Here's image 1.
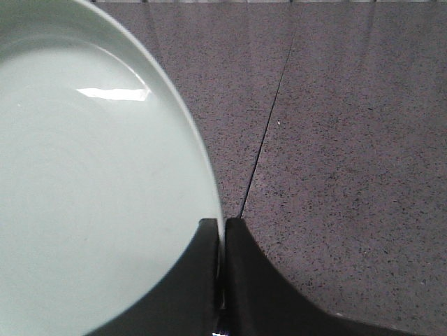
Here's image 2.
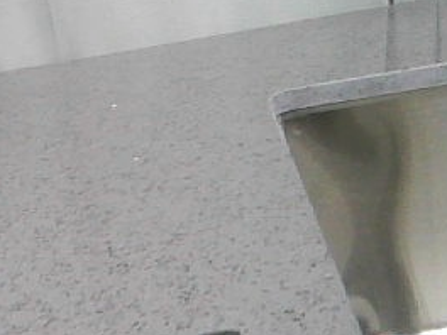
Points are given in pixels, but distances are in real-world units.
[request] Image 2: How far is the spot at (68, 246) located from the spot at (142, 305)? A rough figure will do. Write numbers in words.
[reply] Seven centimetres.
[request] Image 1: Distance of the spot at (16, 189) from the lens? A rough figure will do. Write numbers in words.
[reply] Fifteen centimetres.
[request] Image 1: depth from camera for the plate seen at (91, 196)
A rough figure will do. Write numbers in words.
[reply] Fourteen centimetres.
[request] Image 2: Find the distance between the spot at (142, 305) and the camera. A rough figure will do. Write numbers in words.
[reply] Thirty-four centimetres.
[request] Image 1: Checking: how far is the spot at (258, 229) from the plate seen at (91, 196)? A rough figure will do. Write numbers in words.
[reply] Twenty-one centimetres.
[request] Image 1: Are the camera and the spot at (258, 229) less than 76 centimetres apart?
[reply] Yep.
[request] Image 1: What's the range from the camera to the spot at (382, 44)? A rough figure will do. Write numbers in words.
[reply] Fifty-seven centimetres.
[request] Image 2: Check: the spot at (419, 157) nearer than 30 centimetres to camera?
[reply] Nope.
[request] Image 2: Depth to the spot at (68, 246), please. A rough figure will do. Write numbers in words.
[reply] Thirty-nine centimetres.
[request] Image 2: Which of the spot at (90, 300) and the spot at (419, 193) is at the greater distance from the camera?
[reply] The spot at (419, 193).
